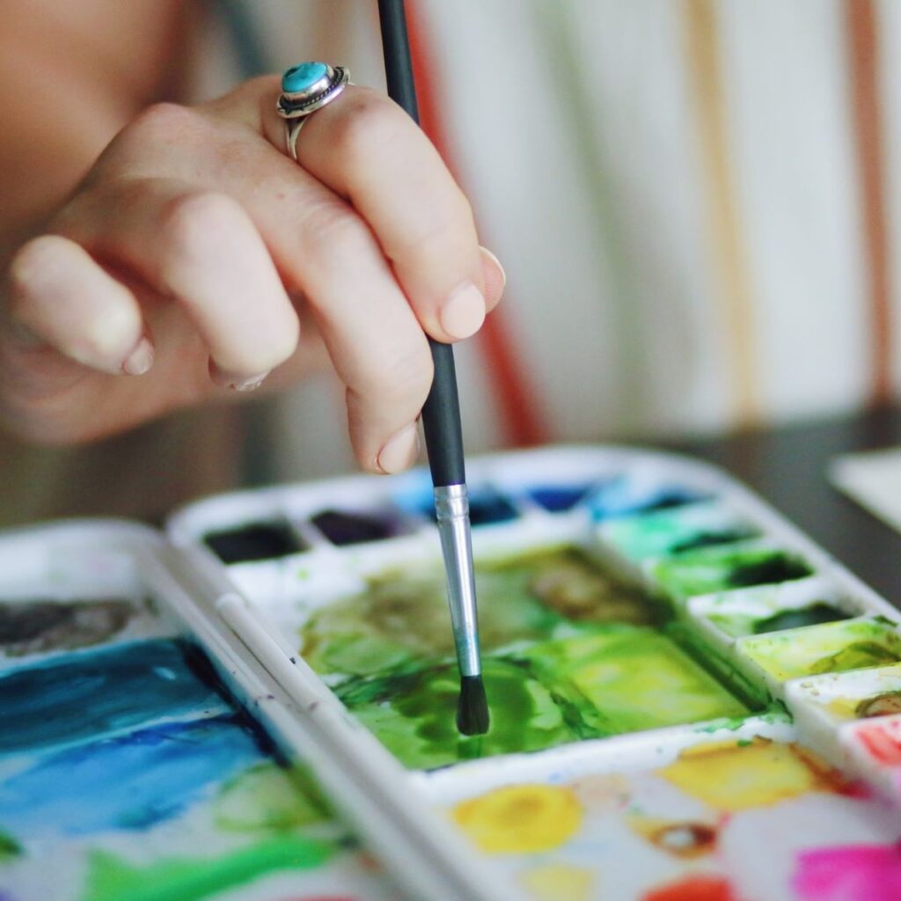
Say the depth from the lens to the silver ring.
roughly 32.7 cm
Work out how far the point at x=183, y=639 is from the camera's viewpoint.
roughly 35.3 cm
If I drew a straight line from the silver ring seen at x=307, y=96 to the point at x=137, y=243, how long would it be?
roughly 4.5 cm
